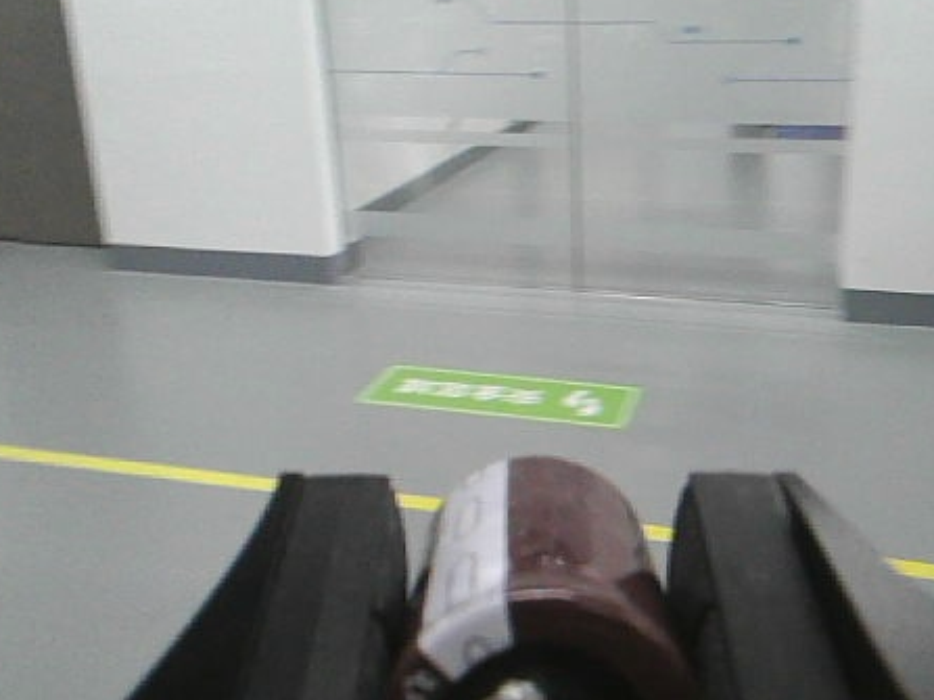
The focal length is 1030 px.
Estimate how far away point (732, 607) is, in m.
0.088
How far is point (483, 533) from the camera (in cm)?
9.9
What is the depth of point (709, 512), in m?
0.098
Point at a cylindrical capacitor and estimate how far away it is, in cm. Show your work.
Location: (548, 604)
Opposite edges: (414, 628), (671, 628)
Size in pixels = 671 − 414 = 257 px
Actual size ≈ 2.2 cm
Distance = focal length × actual size ÷ size in pixels = 1030 × 2.2 ÷ 257 = 8.8 cm
